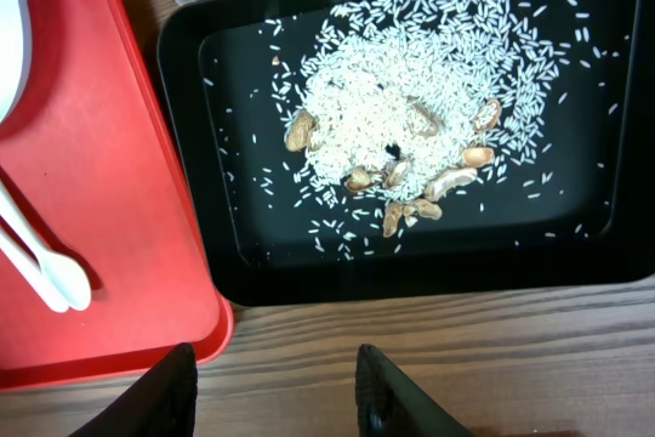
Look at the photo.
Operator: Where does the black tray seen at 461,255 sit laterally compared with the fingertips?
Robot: Looks like 126 mm right.
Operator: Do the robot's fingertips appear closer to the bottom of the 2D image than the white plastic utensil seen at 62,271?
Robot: Yes.
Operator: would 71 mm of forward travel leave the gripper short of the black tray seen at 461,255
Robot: yes
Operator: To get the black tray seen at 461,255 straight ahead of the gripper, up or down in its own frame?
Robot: To aim directly at the black tray seen at 461,255, the end effector must shift, in its own frame, down.
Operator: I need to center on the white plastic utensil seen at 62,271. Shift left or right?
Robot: The answer is left.
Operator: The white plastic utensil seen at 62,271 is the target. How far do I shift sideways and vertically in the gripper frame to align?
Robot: Move the gripper 173 mm left and 99 mm down.
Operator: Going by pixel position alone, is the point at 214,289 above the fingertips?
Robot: Yes.
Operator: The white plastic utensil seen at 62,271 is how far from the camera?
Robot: Close to 315 mm.
